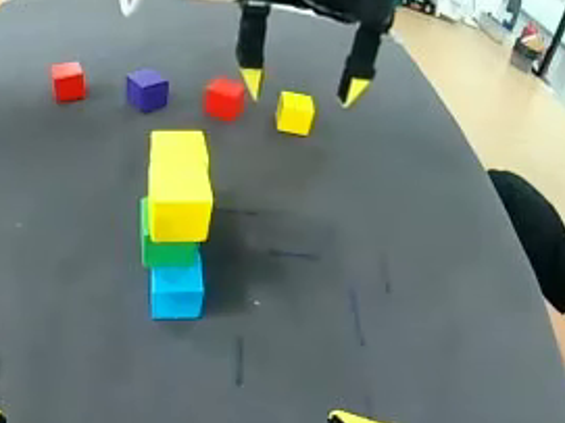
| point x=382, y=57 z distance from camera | 0.634 m |
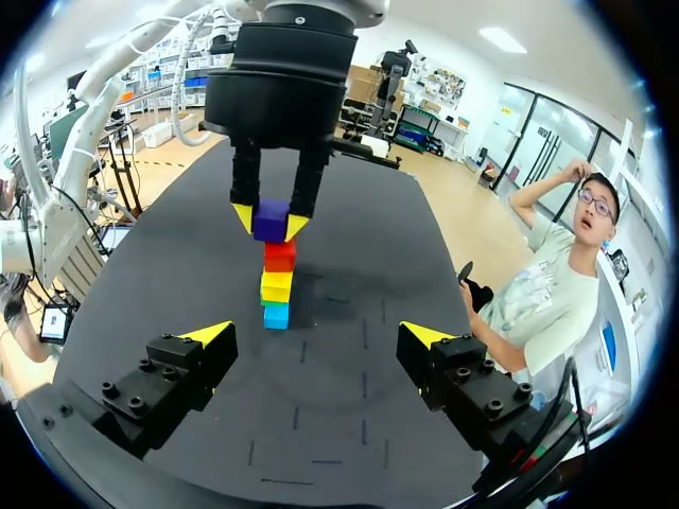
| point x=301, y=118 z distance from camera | 0.082 m |
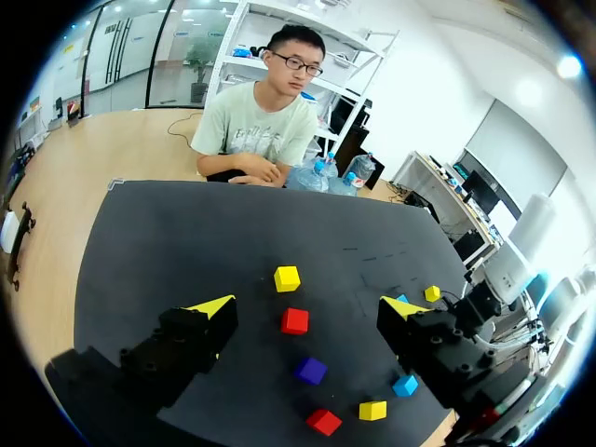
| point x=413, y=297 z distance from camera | 0.402 m |
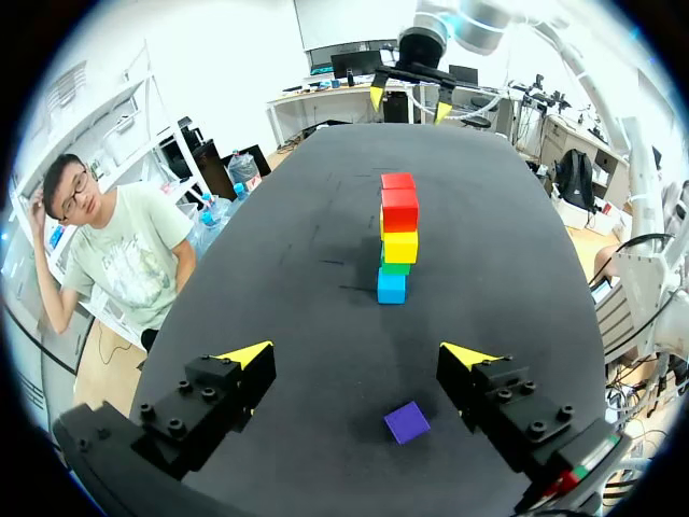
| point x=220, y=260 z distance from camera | 0.347 m |
